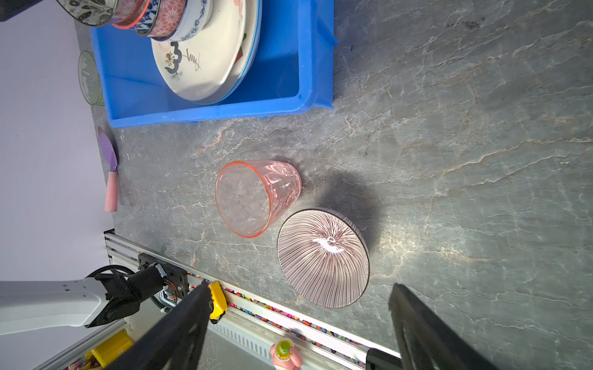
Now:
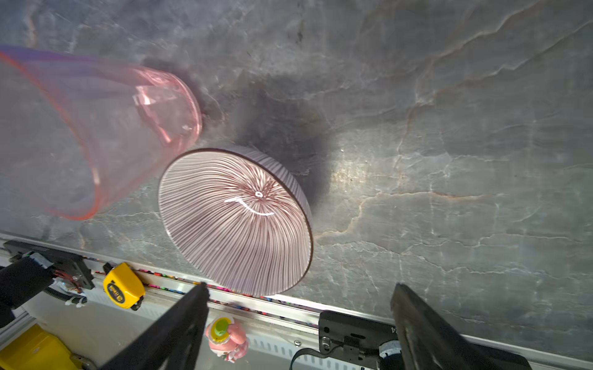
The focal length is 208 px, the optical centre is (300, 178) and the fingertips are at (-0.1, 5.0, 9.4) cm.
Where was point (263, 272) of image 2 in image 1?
[331, 293]
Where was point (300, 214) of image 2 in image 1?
[360, 256]
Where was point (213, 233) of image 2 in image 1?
[299, 261]
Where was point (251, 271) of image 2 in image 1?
[322, 292]
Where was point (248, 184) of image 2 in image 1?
[325, 232]
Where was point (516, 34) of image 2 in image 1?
[491, 165]
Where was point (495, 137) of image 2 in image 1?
[491, 220]
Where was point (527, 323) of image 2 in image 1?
out of view
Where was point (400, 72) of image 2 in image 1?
[424, 176]
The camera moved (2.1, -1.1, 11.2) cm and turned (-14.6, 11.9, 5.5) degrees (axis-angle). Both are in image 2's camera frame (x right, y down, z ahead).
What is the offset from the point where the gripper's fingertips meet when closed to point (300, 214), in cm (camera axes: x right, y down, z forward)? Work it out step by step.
Same point in image 1: (360, 256)
Lens distortion: small, but non-square pixels can throw off triangulation
Depth by eye ≈ 12.4 cm
Right of the camera = (x − centre x) × depth ÷ focal length = (300 − 300) × 12.4 ÷ 208 = 0.0 cm
Down from the camera = (y − centre y) × depth ÷ focal length = (214 − 178) × 12.4 ÷ 208 = 2.1 cm
Offset = (right, down, depth) − fingertips = (0.0, 2.1, 12.4) − (-0.1, 5.0, 9.4) = (0.1, -2.9, 3.0) cm
Between the fingers? no
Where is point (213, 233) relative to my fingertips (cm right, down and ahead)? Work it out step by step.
Same point in image 1: (299, 261)
Lens distortion: small
With the camera's turn undone = (299, 261) rotated by (14.6, -11.9, -5.5) degrees = (262, 207)
Disparity in x = 262 − 213 = 49 px
Pixels from centre = 262 − 300 = -38 px
Depth = (focal length × move right − pixels from centre × move ahead) ÷ disparity = (208 × 2.1 − (-38) × 11.2) ÷ 49 = (436.8 − (-425.6)) ÷ 49 = 862.4 ÷ 49 = 17.6 cm
Right of the camera ≈ -7.3 cm
Down from the camera ≈ 4.4 cm
Offset = (right, down, depth) − fingertips = (-7.3, 4.4, 17.6) − (-0.1, 5.0, 9.4) = (-7.2, -0.6, 8.2) cm
Between the fingers? no
